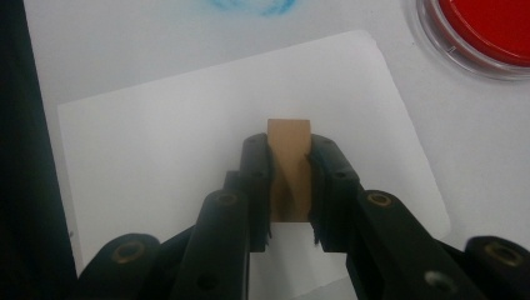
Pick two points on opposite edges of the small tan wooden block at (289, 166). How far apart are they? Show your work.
Actual size ≈ 3.5 cm
Edge pixels: (289, 119), (289, 221)
Size in pixels = 221 − 119 = 102 px
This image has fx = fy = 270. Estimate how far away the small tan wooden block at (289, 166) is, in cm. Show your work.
Depth = focal length × actual size / size in pixels = 270 × 3.5 / 102 = 9.3 cm
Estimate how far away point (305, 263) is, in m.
0.11
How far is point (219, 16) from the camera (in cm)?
12.9
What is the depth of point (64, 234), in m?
0.11
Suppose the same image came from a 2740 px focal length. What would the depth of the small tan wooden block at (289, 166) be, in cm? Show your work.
Depth = focal length × actual size / size in pixels = 2740 × 3.5 / 102 = 94.0 cm
